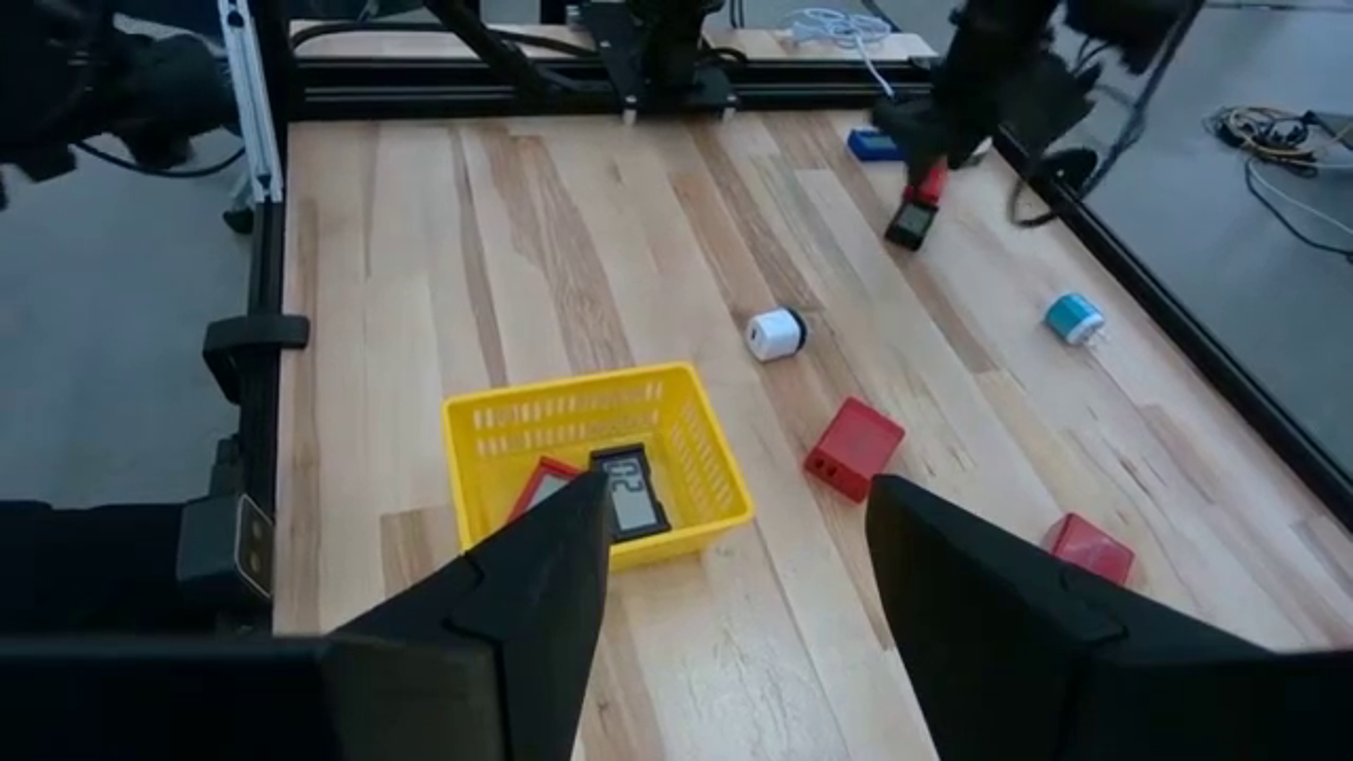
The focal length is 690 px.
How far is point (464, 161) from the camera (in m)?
0.61
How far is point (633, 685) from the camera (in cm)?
36.0
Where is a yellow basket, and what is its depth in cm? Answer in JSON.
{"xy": [561, 419], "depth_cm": 42.3}
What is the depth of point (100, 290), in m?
1.54
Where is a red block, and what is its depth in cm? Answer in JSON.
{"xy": [848, 457], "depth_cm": 44.1}
